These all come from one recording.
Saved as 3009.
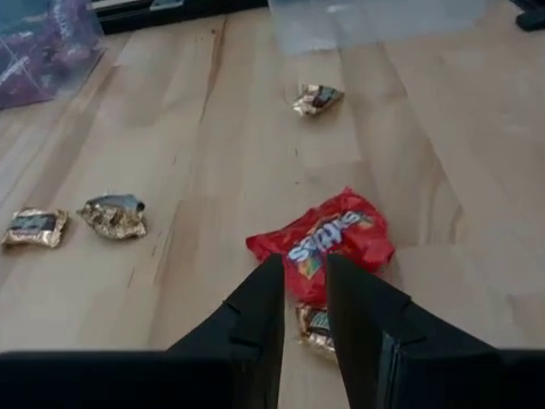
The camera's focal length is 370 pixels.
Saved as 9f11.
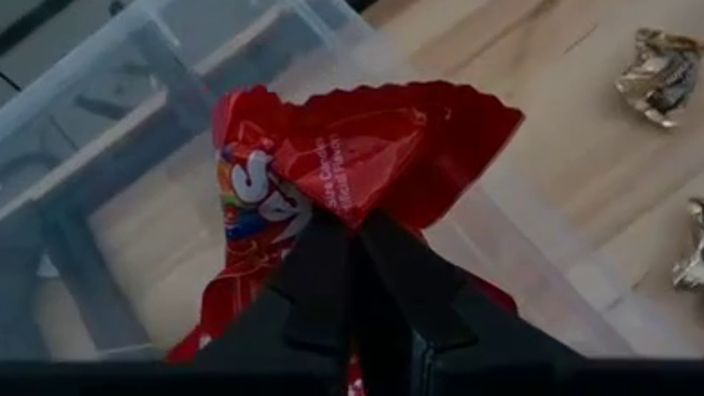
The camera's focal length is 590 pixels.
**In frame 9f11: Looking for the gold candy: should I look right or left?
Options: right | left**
right

